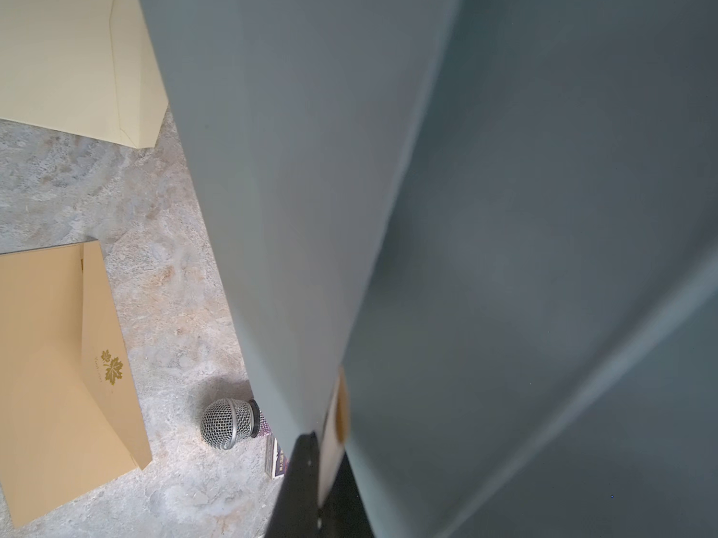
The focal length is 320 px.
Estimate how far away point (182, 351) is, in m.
0.35
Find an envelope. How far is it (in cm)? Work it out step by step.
Location: (30, 305)
Edge pixels: (15, 253), (86, 492)
Size in pixels = sqrt((86 - 15)^2 + (492 - 253)^2) = 249 px
Physical size: about 21.7 cm
Distance = focal length * physical size / size in pixels = 320 * 21.7 / 249 = 27.9 cm
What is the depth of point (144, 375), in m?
0.33
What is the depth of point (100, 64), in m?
0.31
